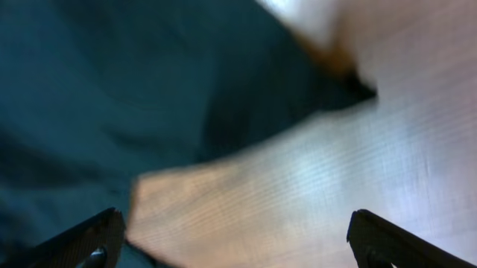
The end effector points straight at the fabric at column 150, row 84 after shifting 0.057m left and 0.034m up.
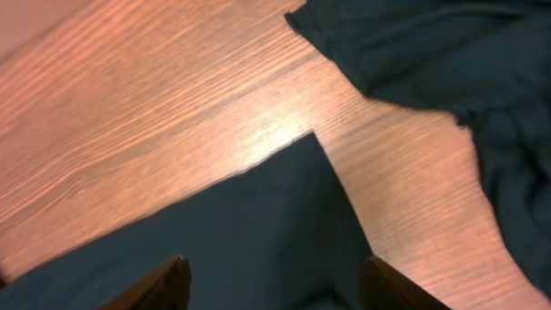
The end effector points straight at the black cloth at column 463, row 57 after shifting 0.161m right and 0.049m up.
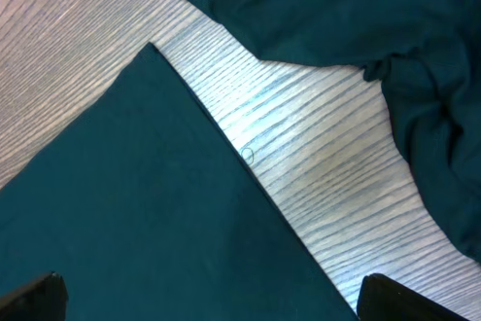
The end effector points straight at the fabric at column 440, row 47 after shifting 0.159m right and 0.061m up.
